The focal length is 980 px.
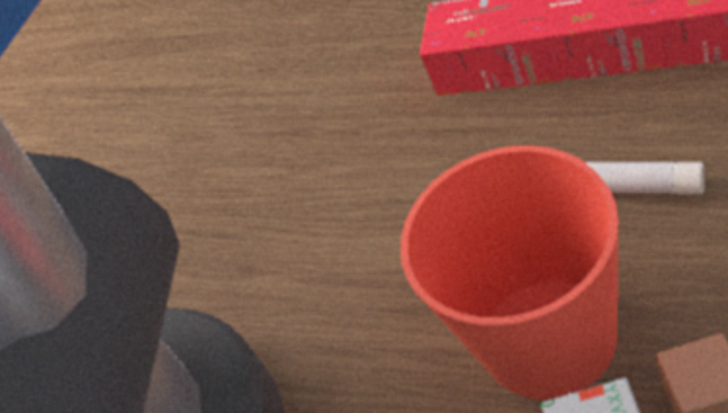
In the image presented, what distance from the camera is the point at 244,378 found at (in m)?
0.470

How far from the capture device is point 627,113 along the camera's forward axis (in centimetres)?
53.8

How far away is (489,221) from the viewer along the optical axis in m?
0.459

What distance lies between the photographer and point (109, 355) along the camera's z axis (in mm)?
381

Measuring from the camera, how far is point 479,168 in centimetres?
44.1

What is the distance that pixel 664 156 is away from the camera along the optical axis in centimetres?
51.2

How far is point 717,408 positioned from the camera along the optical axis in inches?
15.66
